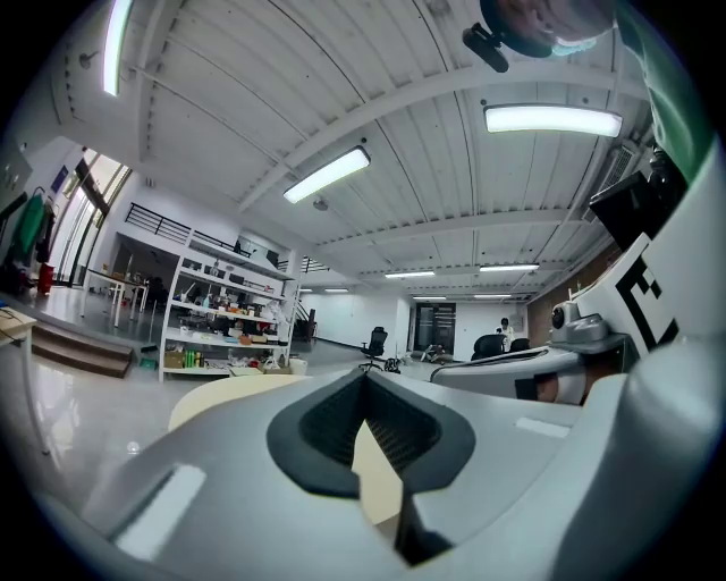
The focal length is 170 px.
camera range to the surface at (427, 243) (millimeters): 3234
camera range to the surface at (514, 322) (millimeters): 4788
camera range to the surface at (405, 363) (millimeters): 5224
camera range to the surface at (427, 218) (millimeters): 2469
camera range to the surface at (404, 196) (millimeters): 2124
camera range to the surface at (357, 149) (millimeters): 1191
